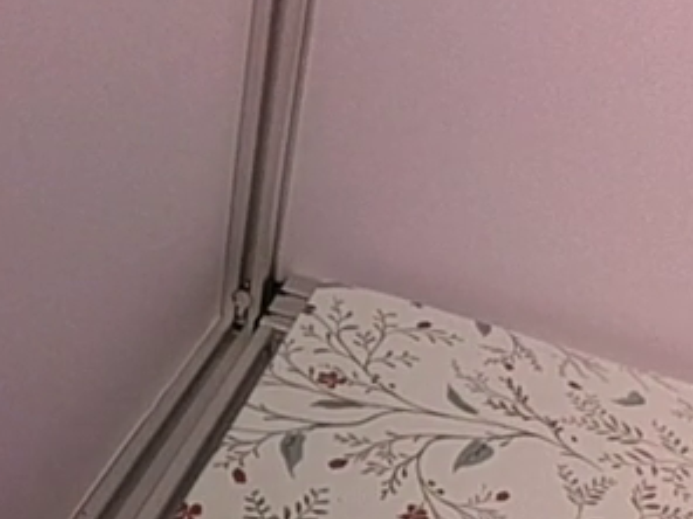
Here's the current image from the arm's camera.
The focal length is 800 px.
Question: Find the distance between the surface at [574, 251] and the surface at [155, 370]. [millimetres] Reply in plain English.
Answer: In the real scene, the surface at [574, 251] and the surface at [155, 370] are separated by 280 millimetres, point to point.

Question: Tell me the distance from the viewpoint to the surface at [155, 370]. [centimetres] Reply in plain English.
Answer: Along the camera's viewing axis, the surface at [155, 370] is 45 centimetres out.

